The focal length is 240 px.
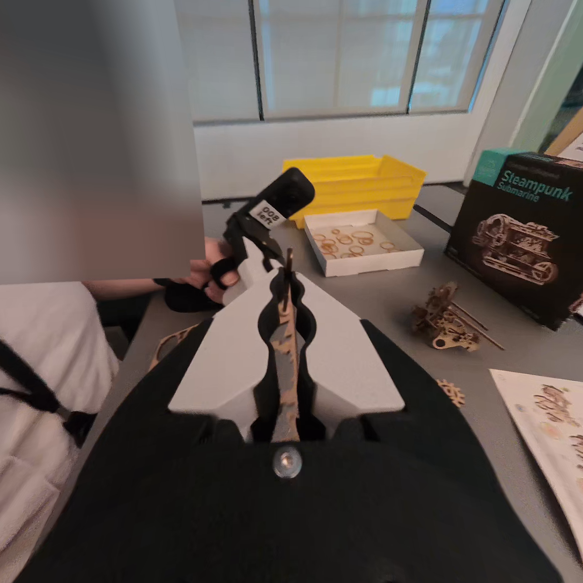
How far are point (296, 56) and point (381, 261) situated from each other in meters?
2.79

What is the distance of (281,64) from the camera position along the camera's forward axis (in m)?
2.25

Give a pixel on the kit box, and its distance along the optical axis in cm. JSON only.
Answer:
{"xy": [517, 240], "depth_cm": 32.3}

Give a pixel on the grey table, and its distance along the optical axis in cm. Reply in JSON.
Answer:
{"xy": [378, 309], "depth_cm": 34.9}

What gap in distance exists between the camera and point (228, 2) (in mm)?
1981

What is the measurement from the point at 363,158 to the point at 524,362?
0.59m

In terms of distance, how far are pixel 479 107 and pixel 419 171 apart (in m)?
3.24

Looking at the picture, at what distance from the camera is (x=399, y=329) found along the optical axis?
12.57 inches

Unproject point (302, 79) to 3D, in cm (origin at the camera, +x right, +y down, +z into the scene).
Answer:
(10.9, -202.8, 233.6)

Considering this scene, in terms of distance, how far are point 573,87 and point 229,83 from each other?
3344 millimetres

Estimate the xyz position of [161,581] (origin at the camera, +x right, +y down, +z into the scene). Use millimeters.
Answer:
(-20, 44, 37)

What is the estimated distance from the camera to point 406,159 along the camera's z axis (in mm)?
2835

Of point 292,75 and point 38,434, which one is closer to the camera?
point 38,434

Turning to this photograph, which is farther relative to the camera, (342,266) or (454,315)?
(342,266)

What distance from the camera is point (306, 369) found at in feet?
0.24

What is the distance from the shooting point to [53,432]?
0.21 metres

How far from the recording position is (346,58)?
229.6 centimetres

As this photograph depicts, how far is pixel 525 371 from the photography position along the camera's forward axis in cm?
26.6

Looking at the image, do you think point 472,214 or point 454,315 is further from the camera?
point 472,214

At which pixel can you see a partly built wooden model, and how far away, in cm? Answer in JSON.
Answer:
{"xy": [448, 322], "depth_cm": 27.7}
